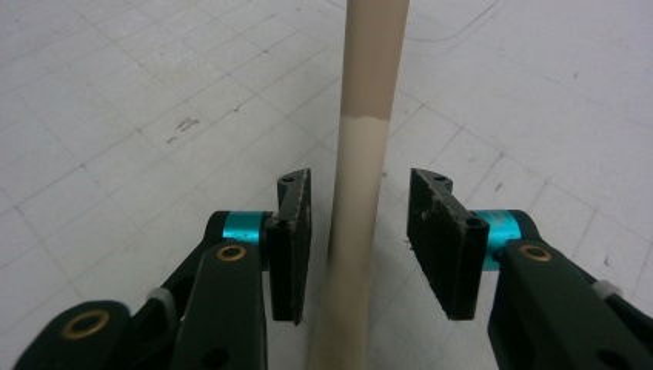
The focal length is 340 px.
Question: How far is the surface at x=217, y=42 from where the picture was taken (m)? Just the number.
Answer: 0.167

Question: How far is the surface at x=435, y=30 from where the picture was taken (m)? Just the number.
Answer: 0.180

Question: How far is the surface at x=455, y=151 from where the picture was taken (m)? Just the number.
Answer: 0.137

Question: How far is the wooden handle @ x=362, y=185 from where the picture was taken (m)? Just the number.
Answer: 0.089

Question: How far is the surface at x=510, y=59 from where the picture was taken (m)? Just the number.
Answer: 0.170

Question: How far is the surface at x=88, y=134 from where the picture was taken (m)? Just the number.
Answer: 0.134

